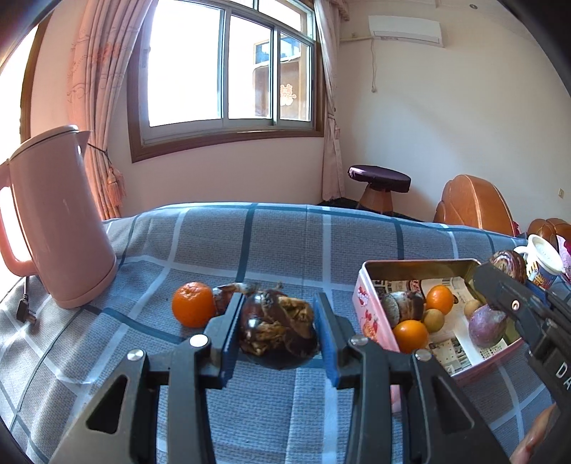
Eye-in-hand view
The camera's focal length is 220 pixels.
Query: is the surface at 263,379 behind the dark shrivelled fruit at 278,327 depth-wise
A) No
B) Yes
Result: B)
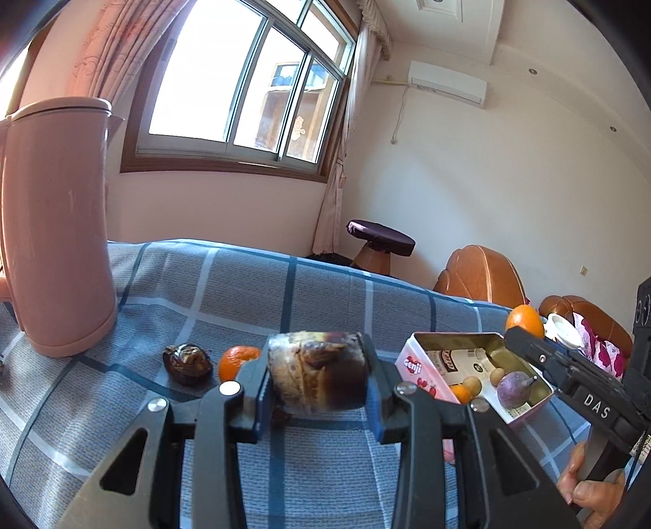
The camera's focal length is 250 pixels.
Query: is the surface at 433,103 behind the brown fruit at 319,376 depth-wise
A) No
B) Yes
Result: B)
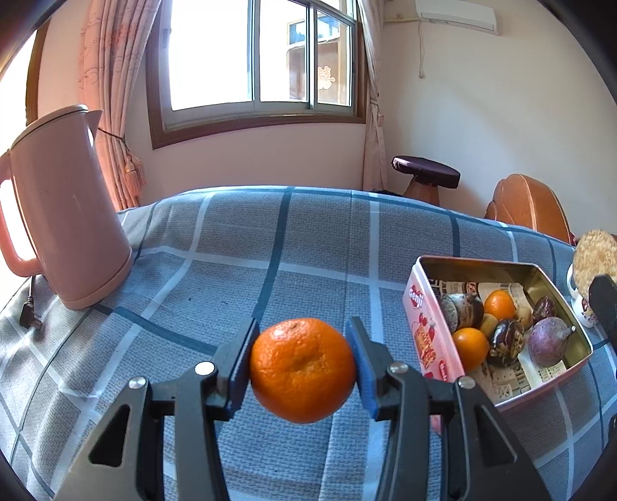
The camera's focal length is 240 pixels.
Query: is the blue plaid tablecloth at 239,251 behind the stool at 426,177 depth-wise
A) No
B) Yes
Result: A)
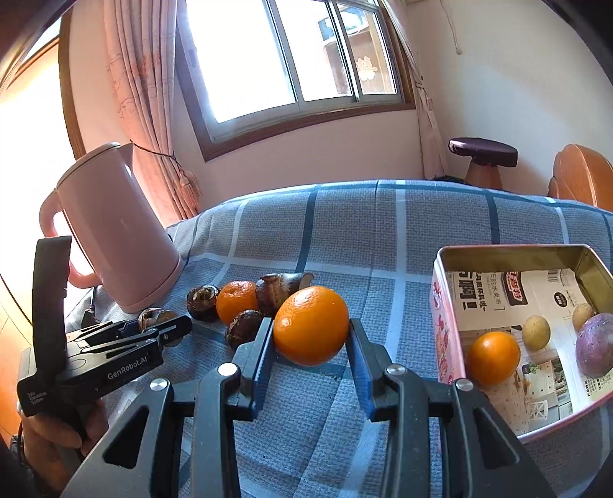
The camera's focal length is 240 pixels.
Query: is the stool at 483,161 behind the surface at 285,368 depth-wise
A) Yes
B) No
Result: A)
